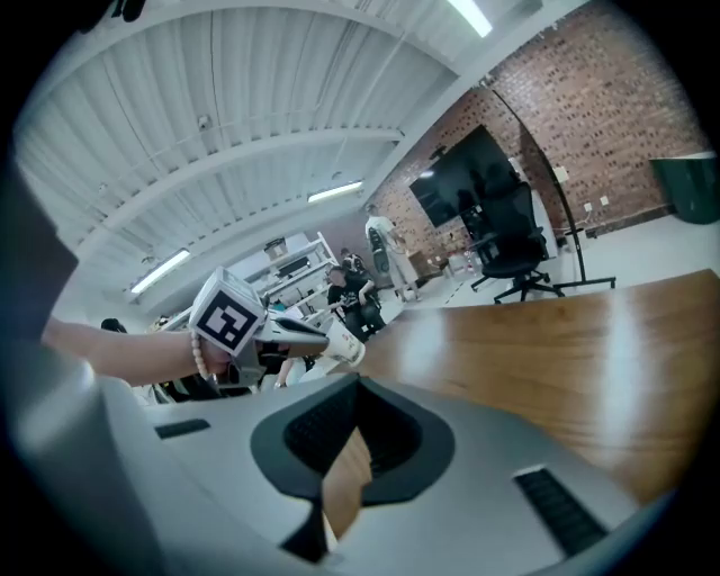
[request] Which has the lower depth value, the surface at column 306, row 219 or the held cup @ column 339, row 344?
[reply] That would be the held cup @ column 339, row 344.
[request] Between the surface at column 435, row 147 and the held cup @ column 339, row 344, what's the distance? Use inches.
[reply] Just about 127.8 inches.
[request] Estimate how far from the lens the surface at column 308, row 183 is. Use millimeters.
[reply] Its depth is about 2850 millimeters.
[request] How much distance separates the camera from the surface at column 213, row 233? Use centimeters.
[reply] It's 240.5 centimeters away.
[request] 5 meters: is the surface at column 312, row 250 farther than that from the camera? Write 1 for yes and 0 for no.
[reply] 0
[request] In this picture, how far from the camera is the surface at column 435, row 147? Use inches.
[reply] It's about 84.9 inches away.
